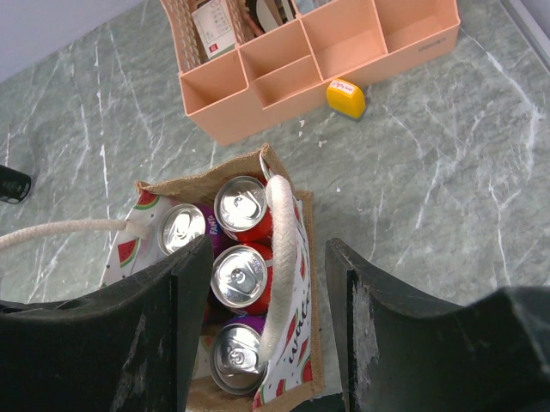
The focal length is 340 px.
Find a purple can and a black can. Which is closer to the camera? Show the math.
Purple can: at (187, 221), depth ~ 32.4 cm
Black can: at (15, 184), depth ~ 55.4 cm
Depths: 32.4 < 55.4
Closer to the camera: purple can
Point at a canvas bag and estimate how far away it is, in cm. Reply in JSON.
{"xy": [293, 381], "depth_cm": 30.4}
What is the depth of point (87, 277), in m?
0.49
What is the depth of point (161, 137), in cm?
52.1
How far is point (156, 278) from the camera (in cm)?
9.2
